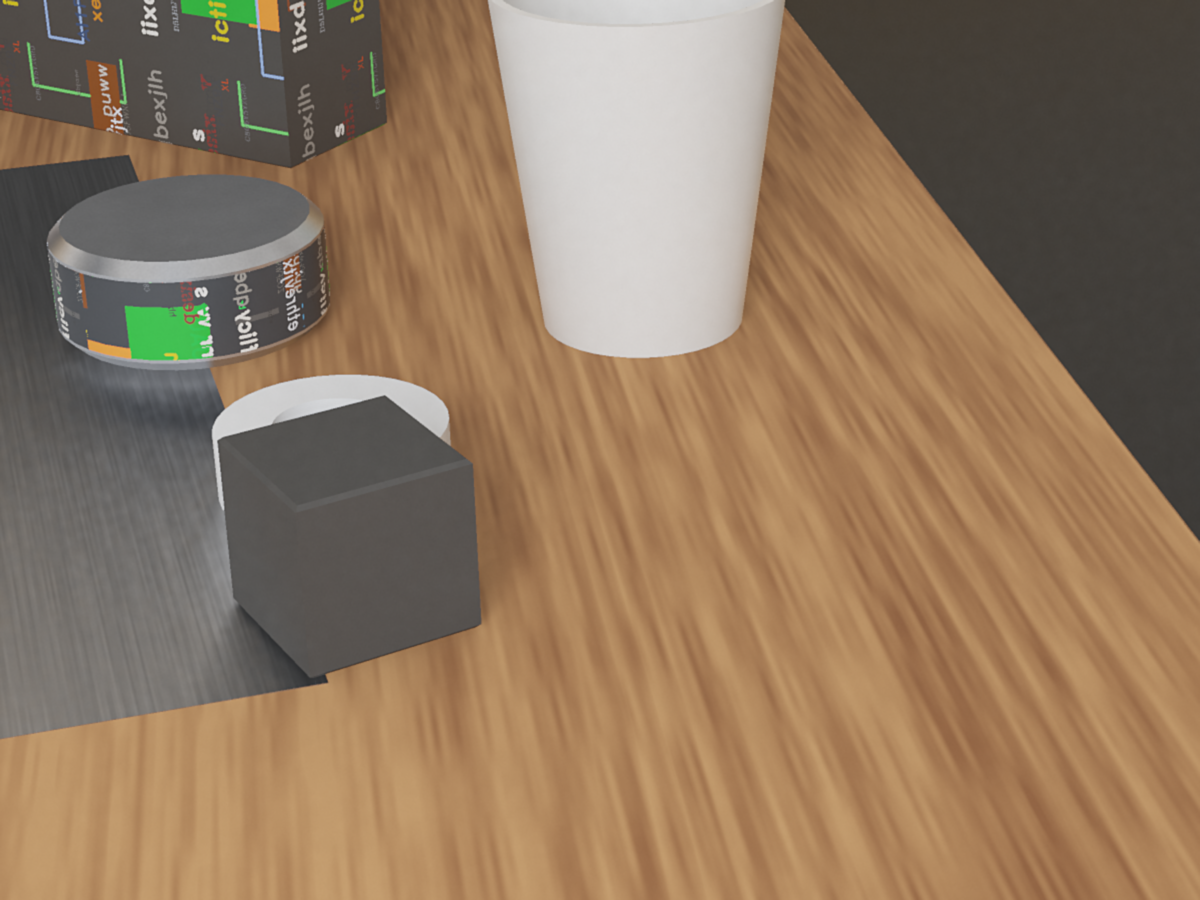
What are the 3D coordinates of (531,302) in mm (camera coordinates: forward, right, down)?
(785, -22, -47)

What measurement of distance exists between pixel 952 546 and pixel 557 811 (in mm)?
152

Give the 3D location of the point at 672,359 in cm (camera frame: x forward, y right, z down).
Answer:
(74.2, 2.2, -2.7)

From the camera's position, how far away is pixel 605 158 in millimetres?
709

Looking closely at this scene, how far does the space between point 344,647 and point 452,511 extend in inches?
1.60

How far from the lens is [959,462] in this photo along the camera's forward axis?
0.674 metres

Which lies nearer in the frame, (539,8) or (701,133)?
(701,133)

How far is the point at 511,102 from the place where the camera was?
2.381ft

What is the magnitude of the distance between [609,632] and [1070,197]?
2842 mm

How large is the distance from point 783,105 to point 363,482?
0.433 meters

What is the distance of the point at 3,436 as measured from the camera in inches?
27.75

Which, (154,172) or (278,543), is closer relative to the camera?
(278,543)

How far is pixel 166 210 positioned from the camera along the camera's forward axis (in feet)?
2.520

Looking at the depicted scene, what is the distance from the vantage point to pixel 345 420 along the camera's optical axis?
1.970ft

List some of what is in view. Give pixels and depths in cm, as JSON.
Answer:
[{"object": "can", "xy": [189, 271], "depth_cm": 72.8}]

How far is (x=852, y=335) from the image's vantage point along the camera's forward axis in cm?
75.5

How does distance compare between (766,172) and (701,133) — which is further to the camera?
(766,172)

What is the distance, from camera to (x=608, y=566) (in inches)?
24.65
